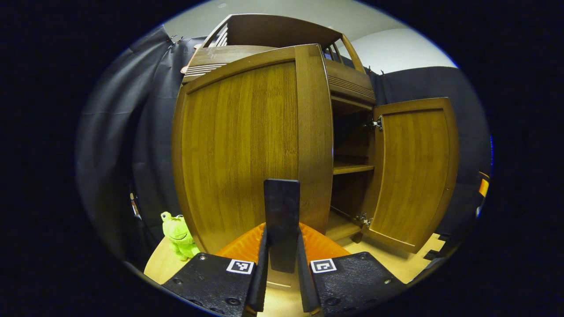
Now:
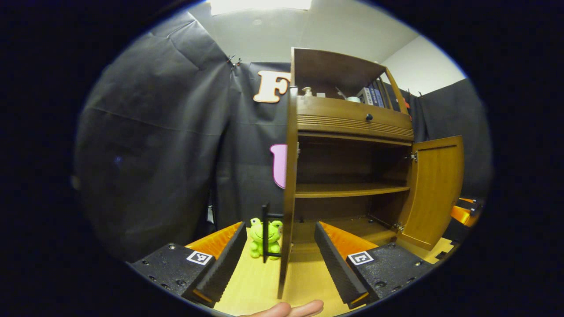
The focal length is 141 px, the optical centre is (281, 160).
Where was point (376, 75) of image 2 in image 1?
[329, 41]
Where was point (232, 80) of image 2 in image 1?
[165, 57]
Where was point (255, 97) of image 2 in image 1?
[183, 69]
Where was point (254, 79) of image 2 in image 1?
[187, 52]
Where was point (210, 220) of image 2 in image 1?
[138, 215]
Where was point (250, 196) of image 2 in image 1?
[171, 184]
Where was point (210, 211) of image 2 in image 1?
[134, 204]
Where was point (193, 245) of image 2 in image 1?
on the gripper
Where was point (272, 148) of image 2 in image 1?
hidden
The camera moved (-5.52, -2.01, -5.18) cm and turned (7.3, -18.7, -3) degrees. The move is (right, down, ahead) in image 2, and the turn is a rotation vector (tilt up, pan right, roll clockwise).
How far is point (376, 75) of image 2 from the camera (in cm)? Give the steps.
Same point in image 1: (329, 41)
Lens distortion: too large to triangulate
Estimated depth ≈ 19.5 cm
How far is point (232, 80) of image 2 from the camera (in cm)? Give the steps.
Same point in image 1: (165, 57)
Lens distortion: too large to triangulate
Estimated depth ≈ 29.3 cm
